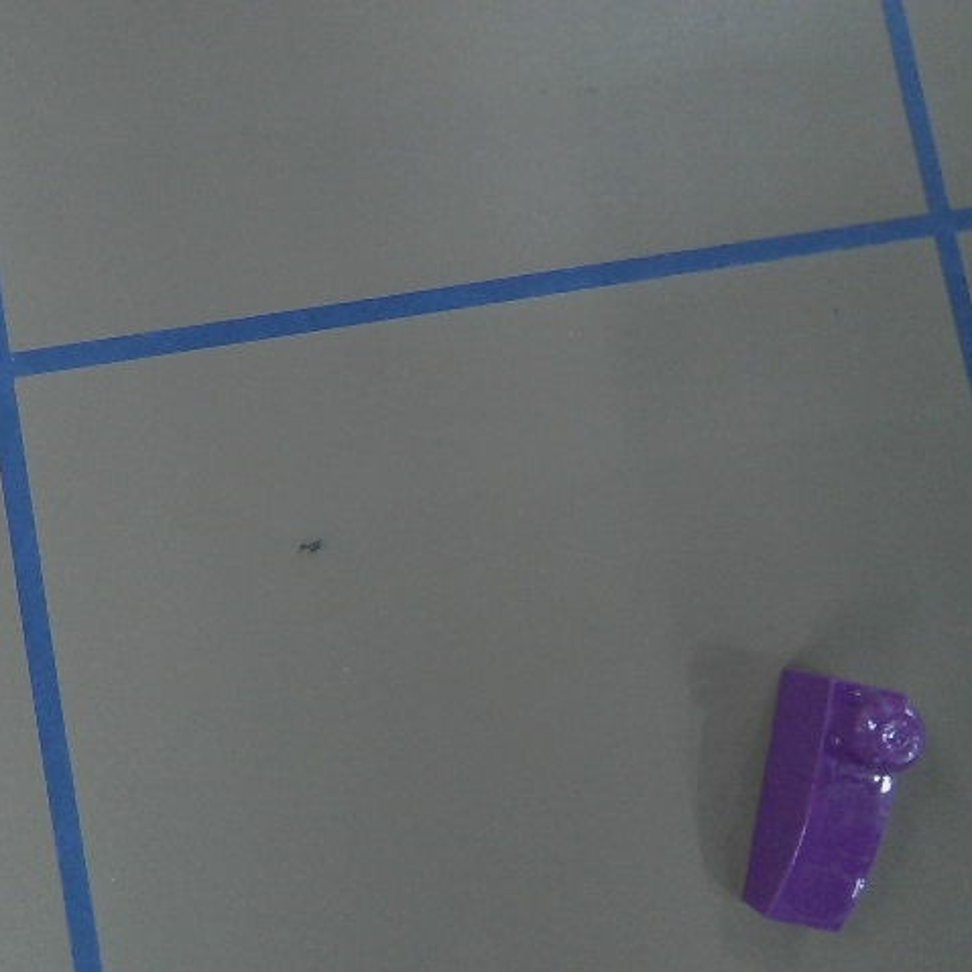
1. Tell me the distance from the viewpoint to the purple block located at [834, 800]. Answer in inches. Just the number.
13.6
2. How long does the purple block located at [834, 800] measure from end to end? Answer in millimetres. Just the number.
92
